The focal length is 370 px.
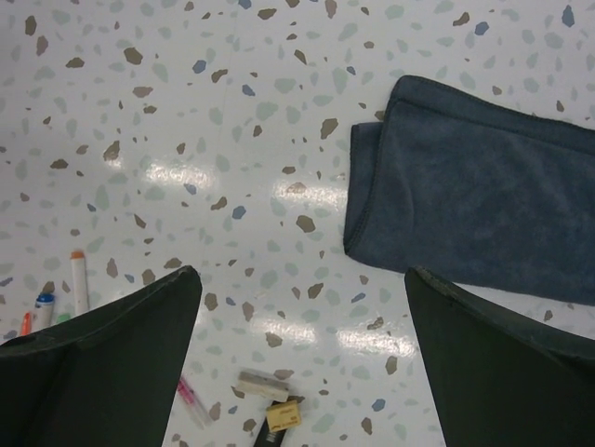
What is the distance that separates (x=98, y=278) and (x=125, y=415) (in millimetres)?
351

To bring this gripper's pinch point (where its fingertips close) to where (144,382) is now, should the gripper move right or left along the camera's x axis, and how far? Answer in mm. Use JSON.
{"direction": "left", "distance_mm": 42}

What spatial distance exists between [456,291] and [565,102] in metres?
0.381

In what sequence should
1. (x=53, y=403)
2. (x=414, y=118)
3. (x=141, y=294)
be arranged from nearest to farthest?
(x=53, y=403), (x=141, y=294), (x=414, y=118)

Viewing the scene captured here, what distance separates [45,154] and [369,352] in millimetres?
406

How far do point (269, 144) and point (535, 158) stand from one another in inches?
10.70

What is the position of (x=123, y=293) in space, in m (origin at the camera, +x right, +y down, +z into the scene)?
(-0.195, 0.069, 0.390)

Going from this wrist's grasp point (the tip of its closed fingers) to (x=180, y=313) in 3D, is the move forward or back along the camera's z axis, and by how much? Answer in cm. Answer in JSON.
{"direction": "back", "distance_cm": 2.3}

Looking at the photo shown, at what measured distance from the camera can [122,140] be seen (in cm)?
38.4

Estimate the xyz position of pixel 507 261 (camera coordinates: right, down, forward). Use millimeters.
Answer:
(208, 33, 373)

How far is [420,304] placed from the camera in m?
0.130

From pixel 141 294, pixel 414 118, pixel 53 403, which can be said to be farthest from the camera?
pixel 414 118

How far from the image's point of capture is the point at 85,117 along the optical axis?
384 mm

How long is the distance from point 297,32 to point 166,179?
206 millimetres

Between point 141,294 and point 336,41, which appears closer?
point 141,294

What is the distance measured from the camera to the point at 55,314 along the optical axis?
39.2 centimetres

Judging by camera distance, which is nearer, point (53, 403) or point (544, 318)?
point (53, 403)

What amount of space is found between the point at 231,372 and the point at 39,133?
327mm

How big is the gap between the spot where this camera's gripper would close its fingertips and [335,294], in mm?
246

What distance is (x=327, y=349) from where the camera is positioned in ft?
1.280

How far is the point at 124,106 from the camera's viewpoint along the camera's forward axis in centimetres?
38.3

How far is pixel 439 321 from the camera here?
0.112 meters

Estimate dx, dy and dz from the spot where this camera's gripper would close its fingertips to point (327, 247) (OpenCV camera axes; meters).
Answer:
(0.025, 0.001, 0.237)

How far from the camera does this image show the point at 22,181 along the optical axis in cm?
38.7

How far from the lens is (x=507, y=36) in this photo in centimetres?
37.6

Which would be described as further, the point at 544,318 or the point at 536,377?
the point at 544,318

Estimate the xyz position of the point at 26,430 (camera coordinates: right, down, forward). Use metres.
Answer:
(-0.047, 0.034, 0.061)
